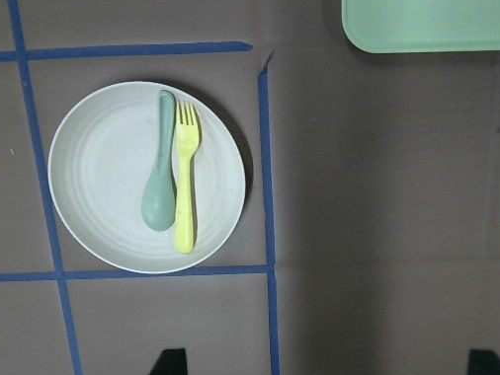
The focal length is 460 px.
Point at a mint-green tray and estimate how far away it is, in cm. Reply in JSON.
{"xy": [393, 14], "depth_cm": 45.0}
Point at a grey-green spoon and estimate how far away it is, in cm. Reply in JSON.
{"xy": [156, 206], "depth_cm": 49.3}
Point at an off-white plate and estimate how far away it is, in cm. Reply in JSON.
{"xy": [104, 145], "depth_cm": 48.5}
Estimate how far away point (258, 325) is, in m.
0.547
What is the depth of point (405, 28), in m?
0.453
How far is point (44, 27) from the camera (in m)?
0.452
